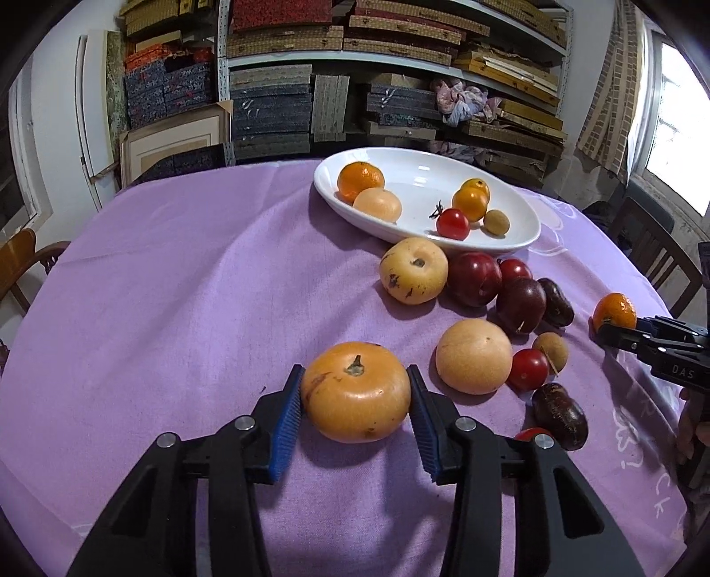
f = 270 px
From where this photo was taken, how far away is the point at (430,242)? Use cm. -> ~18.0 cm
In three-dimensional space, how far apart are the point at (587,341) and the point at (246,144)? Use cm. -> ~148.8 cm
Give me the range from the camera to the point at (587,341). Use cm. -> ~17.2 cm
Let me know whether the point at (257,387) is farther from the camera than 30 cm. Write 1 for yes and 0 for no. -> 0
